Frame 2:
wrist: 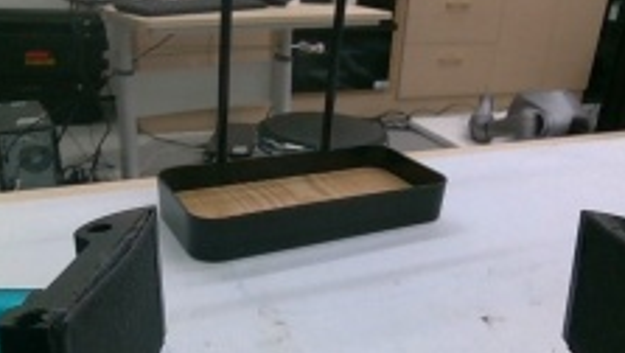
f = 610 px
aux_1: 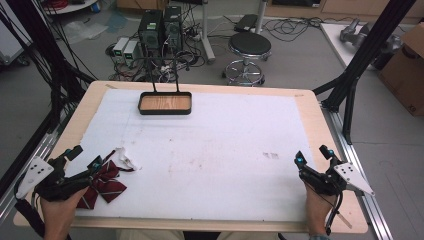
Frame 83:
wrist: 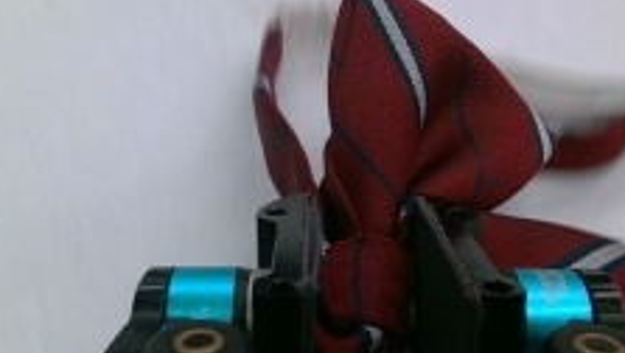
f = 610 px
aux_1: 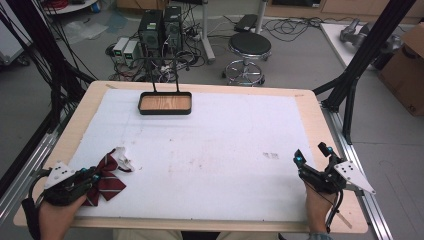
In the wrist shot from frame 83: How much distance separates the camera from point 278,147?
15 centimeters
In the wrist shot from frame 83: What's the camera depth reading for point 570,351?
7 centimeters
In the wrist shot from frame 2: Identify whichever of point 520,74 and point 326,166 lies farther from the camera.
Point 520,74
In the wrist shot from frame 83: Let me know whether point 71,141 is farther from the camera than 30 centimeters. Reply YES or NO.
NO
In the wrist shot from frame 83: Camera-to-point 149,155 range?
17 centimeters
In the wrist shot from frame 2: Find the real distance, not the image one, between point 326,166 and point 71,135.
241 centimeters
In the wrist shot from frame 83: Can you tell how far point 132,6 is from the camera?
22 centimeters
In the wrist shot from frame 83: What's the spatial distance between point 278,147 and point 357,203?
5 centimeters
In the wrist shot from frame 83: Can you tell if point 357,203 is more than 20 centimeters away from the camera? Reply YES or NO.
NO
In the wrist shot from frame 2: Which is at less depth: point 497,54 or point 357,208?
Point 357,208
